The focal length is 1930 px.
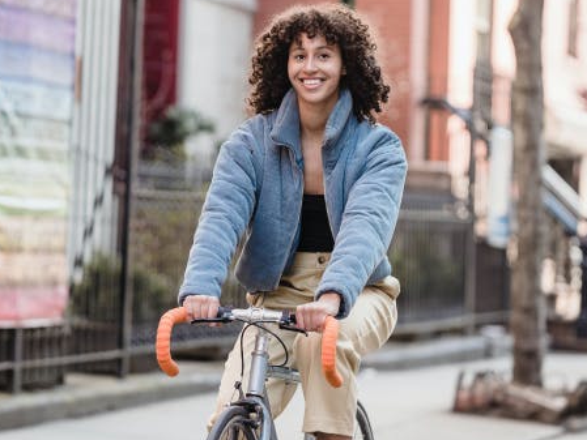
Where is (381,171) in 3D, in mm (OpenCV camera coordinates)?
(262, -145, 5780)

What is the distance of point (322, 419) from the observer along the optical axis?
5.81m

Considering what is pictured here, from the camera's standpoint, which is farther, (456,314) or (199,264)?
(456,314)

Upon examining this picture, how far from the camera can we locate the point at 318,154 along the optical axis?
234 inches

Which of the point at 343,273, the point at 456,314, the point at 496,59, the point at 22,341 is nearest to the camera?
the point at 343,273

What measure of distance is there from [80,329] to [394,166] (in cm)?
684

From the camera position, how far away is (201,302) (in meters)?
5.34

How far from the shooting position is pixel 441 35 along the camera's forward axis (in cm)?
2290

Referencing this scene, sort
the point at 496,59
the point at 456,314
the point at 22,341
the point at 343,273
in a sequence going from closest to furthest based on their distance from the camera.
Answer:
1. the point at 343,273
2. the point at 22,341
3. the point at 456,314
4. the point at 496,59

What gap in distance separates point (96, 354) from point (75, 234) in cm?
80

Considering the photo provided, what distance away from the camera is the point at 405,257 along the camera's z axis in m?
18.1

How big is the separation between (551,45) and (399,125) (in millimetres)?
5880

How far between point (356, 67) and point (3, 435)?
5379 millimetres

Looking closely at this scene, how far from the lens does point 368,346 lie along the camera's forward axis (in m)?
5.95

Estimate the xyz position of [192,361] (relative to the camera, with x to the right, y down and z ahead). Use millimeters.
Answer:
(-773, 1085, 14804)

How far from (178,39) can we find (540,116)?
24.9ft

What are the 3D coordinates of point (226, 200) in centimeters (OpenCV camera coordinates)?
(-20, -6, 569)

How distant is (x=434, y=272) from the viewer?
742 inches

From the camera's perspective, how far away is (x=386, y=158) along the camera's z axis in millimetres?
5835

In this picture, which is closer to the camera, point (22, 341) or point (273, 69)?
point (273, 69)

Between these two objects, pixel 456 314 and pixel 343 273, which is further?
pixel 456 314

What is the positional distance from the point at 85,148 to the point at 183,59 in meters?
8.07

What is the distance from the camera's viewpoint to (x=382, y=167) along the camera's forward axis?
5800mm
